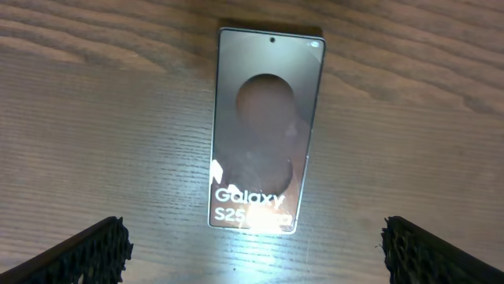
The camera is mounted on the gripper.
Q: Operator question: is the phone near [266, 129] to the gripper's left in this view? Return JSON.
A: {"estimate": false}
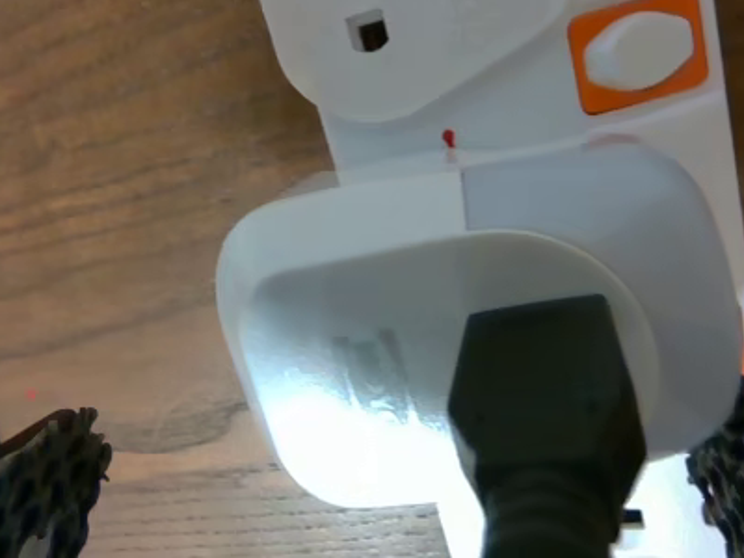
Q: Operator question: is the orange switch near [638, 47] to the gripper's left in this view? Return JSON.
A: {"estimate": false}
